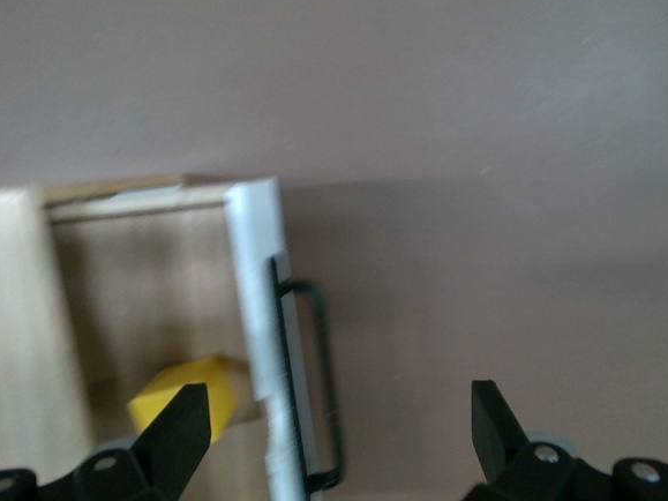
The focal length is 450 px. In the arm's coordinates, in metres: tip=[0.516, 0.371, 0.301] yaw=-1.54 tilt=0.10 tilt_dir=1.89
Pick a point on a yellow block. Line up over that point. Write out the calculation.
Yellow block: at (207, 371)
Where the gripper would land: (385, 240)
Gap right in the image ≈ -0.134 m
Gap up in the image ≈ -0.081 m
Image right, in the arm's axes = (cos(yaw), sin(yaw)) = (cos(-1.54), sin(-1.54)) = (0.031, -1.000)
Image up, in the arm's axes = (-sin(yaw), cos(yaw)) = (1.000, 0.031)
Move = gap right × image right + gap up × image up = -0.134 × (0.031, -1.000) + (-0.081) × (1.000, 0.031) = (-0.085, 0.131) m
Goal = tip + move = (0.516, 0.371) + (-0.085, 0.131) = (0.431, 0.502) m
Distance to move = √((-0.085)² + 0.131²) = 0.156 m
Lined up to begin with (within 0.02 m)? 0.156 ≥ 0.02, so no
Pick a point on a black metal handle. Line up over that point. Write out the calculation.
Black metal handle: at (319, 480)
Where the gripper would land: (385, 240)
Gap right in the image ≈ -0.042 m
Gap up in the image ≈ -0.155 m
Image right, in the arm's axes = (cos(yaw), sin(yaw)) = (cos(-1.54), sin(-1.54)) = (0.031, -1.000)
Image up, in the arm's axes = (-sin(yaw), cos(yaw)) = (1.000, 0.031)
Move = gap right × image right + gap up × image up = -0.042 × (0.031, -1.000) + (-0.155) × (1.000, 0.031) = (-0.156, 0.037) m
Goal = tip + move = (0.516, 0.371) + (-0.156, 0.037) = (0.360, 0.408) m
Distance to move = √((-0.156)² + 0.037²) = 0.160 m
Lined up to begin with (within 0.02 m)? 0.160 ≥ 0.02, so no
